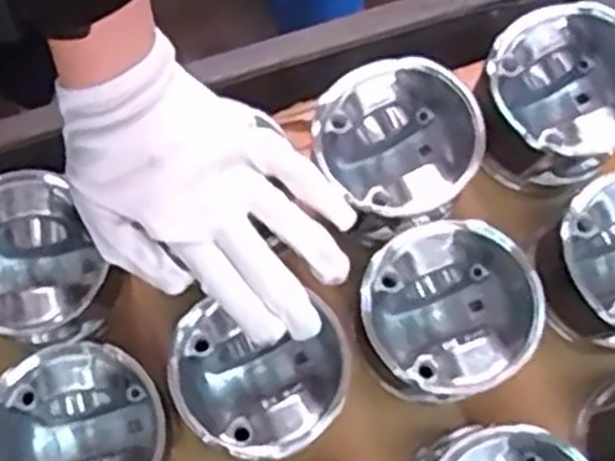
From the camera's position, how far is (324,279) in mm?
476

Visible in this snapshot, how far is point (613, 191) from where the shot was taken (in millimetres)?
493

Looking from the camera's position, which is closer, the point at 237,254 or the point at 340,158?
the point at 237,254

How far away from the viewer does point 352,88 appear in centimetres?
51.4

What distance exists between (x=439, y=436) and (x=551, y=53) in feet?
0.777

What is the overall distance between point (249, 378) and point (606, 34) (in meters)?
0.287

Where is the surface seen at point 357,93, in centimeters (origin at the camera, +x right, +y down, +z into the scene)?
(2.9, -8.0, 51.6)

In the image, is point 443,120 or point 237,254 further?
point 443,120

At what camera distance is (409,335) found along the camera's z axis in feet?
1.715

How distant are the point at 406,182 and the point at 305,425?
0.480 feet

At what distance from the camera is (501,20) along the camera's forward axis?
60.6 centimetres

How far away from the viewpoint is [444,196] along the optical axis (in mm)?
495

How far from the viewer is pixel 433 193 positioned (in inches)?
19.52

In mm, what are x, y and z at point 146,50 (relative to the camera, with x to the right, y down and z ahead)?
(-86, -97, 466)

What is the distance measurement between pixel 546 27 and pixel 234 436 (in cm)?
29.6

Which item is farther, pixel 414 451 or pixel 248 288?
pixel 414 451

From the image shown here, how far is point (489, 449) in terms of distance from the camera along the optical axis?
1.507ft

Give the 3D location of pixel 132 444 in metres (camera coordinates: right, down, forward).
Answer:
(-0.100, 0.122, 0.494)

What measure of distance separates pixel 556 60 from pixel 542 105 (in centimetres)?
3.0

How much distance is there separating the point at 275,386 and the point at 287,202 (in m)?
0.111

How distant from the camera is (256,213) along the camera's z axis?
1.520ft
